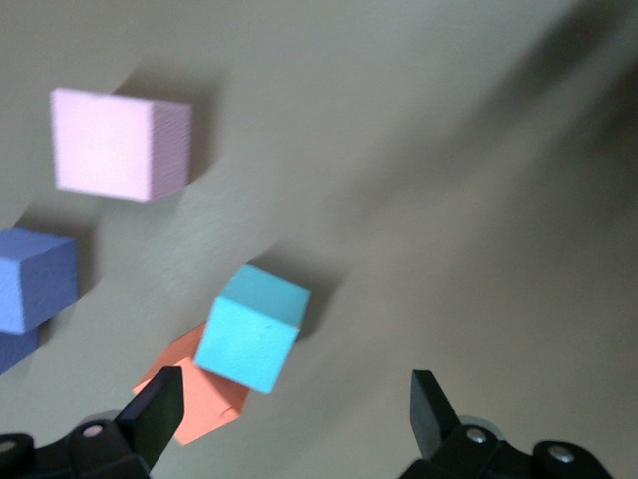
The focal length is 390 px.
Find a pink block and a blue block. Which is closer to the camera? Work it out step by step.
Pink block: pixel (121, 147), depth: about 23.6 cm
Blue block: pixel (251, 333), depth: about 26.4 cm
Compare the depths: 23.6 < 26.4
Closer: pink block
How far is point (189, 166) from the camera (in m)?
0.29
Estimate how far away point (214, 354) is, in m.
0.27
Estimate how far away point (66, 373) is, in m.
0.36
